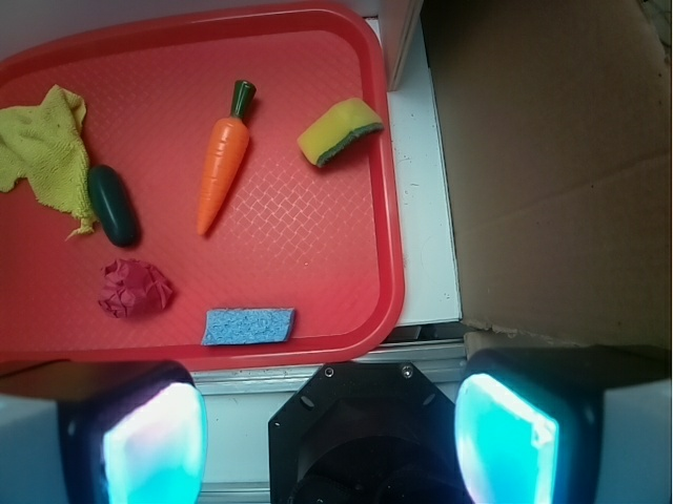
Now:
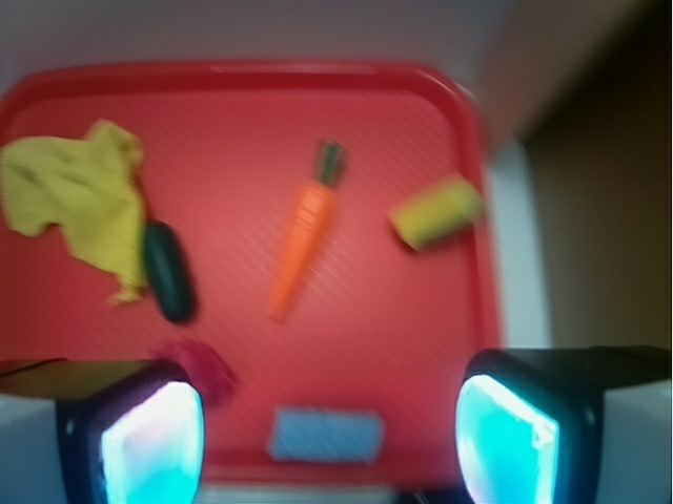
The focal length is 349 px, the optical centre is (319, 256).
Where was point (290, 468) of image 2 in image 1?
[220, 356]
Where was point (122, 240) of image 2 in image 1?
[74, 183]
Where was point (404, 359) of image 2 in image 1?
[316, 263]
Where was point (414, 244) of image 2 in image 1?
[318, 162]
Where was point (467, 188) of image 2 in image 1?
[356, 106]
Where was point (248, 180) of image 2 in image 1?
[176, 122]
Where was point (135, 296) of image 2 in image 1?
[89, 229]
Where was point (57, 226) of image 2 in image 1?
[25, 179]
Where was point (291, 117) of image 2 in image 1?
[210, 63]
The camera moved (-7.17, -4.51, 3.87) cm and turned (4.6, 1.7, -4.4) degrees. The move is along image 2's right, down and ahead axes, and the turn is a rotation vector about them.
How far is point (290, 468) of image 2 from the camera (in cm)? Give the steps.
In image 1: (220, 356)
Lens distortion: small
With the camera's turn undone = (220, 356) rotated by (-4.6, -1.7, 4.4) degrees = (197, 379)
Parallax in x = 197 − 290 = -93 px
Pixels from centre = 197 − 319 = -122 px
Depth = (focal length × move right − pixels from centre × move ahead) / parallax = (349 × (-7.17) − (-122) × 3.87) / (-93) = (-2502.33 − (-472.14)) / (-93) = -2030.19 / (-93) = 21.8 cm
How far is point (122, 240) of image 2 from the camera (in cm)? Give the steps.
In image 1: (74, 183)
Lens distortion: too large to triangulate
Depth ≈ 24.2 cm
